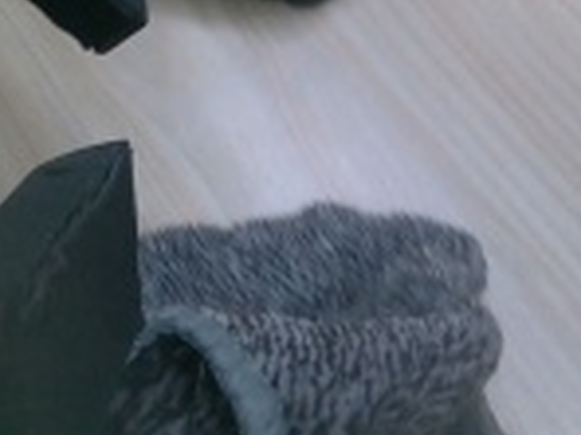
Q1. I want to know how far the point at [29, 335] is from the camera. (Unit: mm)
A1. 71 millimeters

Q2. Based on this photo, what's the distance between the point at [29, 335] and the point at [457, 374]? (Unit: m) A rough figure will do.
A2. 0.11 meters

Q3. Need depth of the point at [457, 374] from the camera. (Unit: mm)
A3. 167 millimeters

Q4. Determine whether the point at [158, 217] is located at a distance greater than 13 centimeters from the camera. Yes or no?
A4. Yes

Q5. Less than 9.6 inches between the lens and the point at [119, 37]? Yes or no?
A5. Yes

